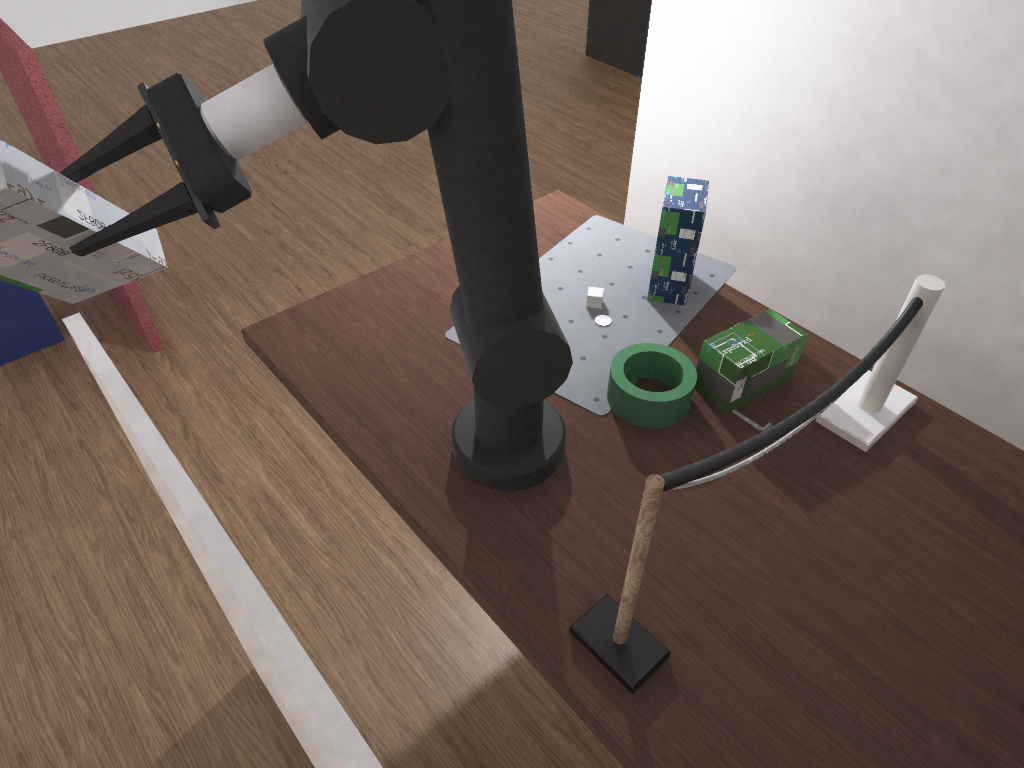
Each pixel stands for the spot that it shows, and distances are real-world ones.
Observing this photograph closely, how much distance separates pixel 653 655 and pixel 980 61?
0.846m

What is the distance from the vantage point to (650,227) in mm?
1499

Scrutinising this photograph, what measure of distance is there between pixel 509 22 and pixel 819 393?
65.3 cm

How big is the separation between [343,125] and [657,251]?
602 mm

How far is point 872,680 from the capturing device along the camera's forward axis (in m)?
0.674

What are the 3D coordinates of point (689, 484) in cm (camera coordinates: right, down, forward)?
(14.2, 8.0, 57.5)

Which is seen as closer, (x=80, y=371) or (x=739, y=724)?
(x=739, y=724)

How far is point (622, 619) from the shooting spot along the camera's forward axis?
65.1 cm

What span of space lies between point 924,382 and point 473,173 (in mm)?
942

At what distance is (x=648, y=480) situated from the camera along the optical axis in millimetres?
522

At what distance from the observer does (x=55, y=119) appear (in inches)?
68.97

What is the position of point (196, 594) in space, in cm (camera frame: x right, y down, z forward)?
(-73.1, 48.8, 166.5)

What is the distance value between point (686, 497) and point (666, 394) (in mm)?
129

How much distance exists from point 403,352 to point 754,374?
469mm

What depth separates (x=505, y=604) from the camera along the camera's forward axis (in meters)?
0.729

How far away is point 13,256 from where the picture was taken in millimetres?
538

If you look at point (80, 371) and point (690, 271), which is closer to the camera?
point (690, 271)

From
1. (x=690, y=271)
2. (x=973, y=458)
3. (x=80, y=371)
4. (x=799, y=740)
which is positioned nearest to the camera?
(x=799, y=740)

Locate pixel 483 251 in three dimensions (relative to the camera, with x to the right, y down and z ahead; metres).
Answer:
(-0.025, -0.116, 0.632)

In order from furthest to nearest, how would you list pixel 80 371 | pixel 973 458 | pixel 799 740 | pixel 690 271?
1. pixel 80 371
2. pixel 690 271
3. pixel 973 458
4. pixel 799 740

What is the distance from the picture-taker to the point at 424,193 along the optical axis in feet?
9.820

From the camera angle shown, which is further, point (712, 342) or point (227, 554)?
point (712, 342)

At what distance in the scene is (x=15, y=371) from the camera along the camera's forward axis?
2.206 meters
